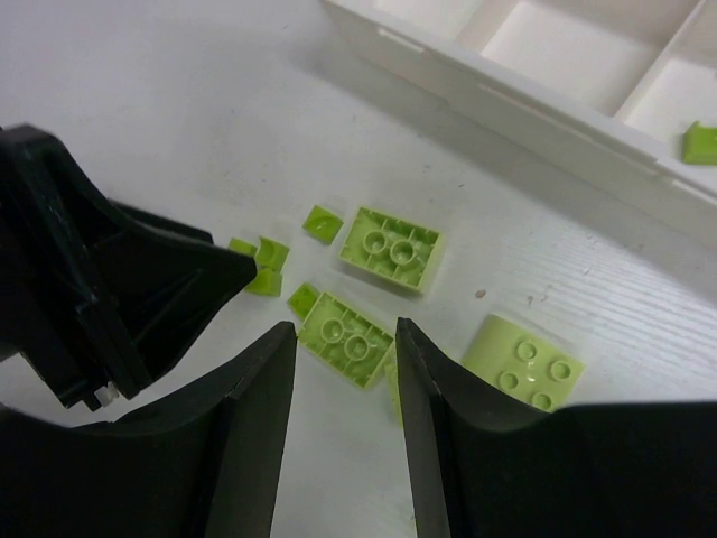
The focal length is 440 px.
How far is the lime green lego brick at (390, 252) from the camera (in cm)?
22.4
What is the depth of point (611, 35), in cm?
23.2
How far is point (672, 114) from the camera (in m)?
0.217
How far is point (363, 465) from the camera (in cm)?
23.3
